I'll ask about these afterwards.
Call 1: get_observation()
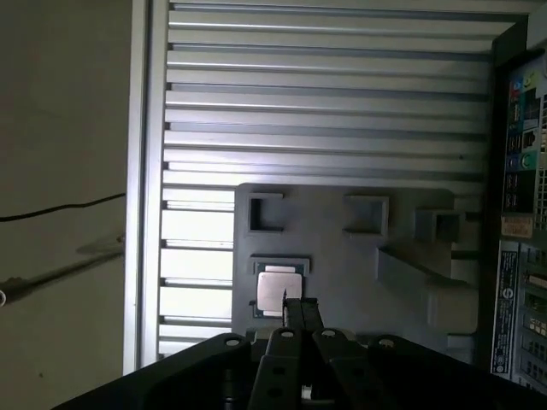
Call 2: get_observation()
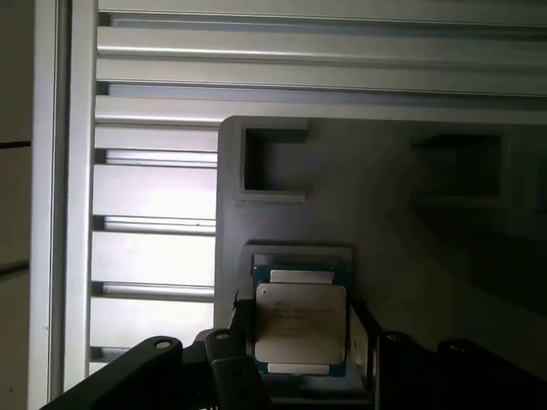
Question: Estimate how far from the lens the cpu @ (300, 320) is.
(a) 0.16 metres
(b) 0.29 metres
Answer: (a)

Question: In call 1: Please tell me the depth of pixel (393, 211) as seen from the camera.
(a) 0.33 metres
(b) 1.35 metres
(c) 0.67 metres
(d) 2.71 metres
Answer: (a)

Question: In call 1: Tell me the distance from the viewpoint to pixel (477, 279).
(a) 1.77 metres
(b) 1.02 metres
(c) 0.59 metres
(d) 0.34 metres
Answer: (d)

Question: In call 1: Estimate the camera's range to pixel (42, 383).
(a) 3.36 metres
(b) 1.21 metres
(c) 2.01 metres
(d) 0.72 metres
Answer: (b)

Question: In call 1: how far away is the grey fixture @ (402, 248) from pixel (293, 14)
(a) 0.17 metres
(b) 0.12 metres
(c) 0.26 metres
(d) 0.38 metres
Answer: (c)

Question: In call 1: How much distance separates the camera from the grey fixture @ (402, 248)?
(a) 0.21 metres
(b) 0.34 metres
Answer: (b)

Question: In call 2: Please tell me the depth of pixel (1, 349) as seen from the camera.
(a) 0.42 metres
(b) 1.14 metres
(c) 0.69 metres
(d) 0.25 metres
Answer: (b)

